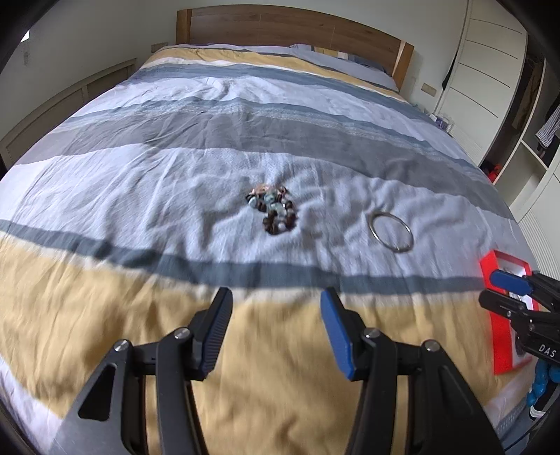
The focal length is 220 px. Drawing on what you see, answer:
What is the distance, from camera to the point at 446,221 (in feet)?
0.922

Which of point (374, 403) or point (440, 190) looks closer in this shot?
point (374, 403)

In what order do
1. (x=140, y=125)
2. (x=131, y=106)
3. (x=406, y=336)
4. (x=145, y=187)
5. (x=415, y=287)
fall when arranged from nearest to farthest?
(x=406, y=336)
(x=415, y=287)
(x=145, y=187)
(x=140, y=125)
(x=131, y=106)

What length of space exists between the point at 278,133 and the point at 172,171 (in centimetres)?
19.5

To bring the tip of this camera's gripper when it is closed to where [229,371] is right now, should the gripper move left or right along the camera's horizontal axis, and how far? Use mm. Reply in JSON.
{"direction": "left", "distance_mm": 35}

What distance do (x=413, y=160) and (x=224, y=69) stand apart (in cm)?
90.5

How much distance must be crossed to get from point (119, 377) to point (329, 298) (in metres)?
0.098

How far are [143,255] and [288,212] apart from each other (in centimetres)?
15.5

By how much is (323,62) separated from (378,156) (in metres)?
1.154

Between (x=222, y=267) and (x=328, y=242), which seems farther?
(x=328, y=242)

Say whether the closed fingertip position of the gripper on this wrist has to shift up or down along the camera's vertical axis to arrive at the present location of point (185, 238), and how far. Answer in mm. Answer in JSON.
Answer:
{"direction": "up", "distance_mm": 32}

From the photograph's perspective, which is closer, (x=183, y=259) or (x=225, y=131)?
(x=183, y=259)

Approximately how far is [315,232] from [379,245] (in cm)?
8.2

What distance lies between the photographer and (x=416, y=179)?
0.337 meters

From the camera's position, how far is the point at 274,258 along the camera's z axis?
0.193 m

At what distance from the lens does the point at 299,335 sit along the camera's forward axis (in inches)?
6.15

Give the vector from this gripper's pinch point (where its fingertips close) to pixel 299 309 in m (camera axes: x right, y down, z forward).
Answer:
(0.019, 0.026, 0.039)

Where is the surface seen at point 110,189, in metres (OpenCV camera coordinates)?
(-0.215, -0.059, 0.211)

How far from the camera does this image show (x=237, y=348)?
144mm

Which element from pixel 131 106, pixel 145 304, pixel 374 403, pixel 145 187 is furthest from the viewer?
pixel 131 106

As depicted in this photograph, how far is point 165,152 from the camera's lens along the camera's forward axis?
27.2cm

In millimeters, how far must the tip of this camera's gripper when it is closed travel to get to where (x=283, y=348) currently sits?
54

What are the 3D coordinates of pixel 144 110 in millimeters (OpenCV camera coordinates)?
(-325, -307, 386)

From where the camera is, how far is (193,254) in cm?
18.8

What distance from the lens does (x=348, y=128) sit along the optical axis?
425mm

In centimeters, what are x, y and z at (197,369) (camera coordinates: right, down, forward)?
(-2.7, 4.5, 5.9)

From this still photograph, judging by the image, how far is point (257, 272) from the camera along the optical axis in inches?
7.29
